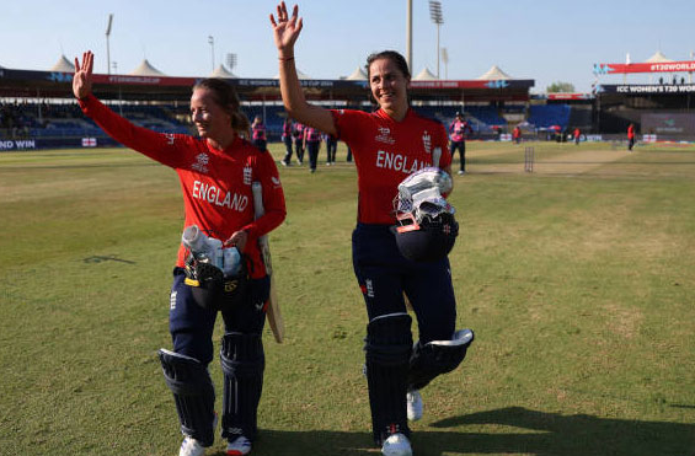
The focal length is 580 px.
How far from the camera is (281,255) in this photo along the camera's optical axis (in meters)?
7.65

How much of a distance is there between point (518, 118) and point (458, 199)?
202ft

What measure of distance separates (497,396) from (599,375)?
83 centimetres

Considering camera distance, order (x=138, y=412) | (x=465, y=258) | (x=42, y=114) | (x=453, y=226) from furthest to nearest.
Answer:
1. (x=42, y=114)
2. (x=465, y=258)
3. (x=138, y=412)
4. (x=453, y=226)

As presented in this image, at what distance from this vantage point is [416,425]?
11.3 feet

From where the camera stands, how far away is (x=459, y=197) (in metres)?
13.2

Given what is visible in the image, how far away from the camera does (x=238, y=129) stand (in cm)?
323

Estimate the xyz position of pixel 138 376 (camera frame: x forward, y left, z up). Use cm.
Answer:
(398, 145, -103)

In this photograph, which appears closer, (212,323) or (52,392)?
(212,323)

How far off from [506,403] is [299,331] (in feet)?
6.25

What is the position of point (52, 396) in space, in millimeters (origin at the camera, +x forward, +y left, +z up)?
(3666, 1885, -1076)

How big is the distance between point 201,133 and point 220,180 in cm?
28

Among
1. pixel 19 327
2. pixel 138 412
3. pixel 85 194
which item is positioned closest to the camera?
pixel 138 412

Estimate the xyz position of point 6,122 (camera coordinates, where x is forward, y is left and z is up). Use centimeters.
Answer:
(4866, 2879, 893)

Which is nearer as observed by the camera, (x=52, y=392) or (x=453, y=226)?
(x=453, y=226)

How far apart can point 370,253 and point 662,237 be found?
717cm

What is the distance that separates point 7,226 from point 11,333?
18.9ft

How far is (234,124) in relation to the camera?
3209 millimetres

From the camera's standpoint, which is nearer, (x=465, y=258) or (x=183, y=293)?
(x=183, y=293)

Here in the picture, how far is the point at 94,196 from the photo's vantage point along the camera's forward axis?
13471 mm

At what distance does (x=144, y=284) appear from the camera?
6254 millimetres

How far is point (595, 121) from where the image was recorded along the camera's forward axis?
65.0 m

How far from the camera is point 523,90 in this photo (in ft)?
223
